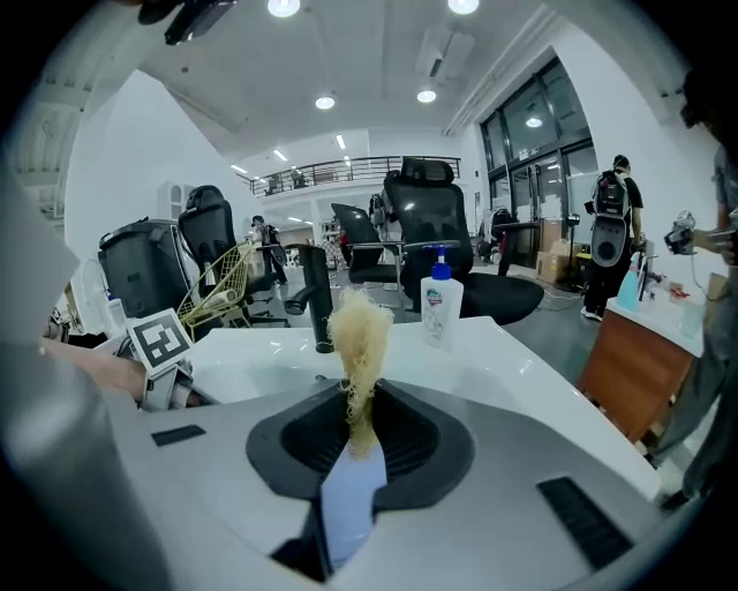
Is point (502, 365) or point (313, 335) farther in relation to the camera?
point (313, 335)

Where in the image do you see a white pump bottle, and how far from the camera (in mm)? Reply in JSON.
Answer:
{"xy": [442, 303], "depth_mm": 253}

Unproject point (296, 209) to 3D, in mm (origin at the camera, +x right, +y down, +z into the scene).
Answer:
(-2356, -2834, 5167)

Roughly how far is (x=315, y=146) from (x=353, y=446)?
266.09 inches

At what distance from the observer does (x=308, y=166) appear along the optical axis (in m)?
4.710

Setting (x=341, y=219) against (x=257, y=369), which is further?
(x=341, y=219)

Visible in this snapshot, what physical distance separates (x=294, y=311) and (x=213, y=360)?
256 mm

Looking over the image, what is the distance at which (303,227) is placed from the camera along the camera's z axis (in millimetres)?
5389

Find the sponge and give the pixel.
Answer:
(359, 348)

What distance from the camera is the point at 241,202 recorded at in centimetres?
294.8

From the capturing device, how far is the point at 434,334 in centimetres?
27.4

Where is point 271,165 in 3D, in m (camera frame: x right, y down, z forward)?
(-3.288, -4.410, 4.653)

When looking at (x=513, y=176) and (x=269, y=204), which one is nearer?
(x=513, y=176)

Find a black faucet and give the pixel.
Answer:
[315,298]

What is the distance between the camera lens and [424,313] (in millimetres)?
289

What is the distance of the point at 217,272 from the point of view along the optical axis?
0.914m

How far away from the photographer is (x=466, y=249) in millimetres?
903

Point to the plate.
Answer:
(349, 495)

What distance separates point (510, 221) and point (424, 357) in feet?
16.146

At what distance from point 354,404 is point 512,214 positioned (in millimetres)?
5112

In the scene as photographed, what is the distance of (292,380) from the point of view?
9.55 inches
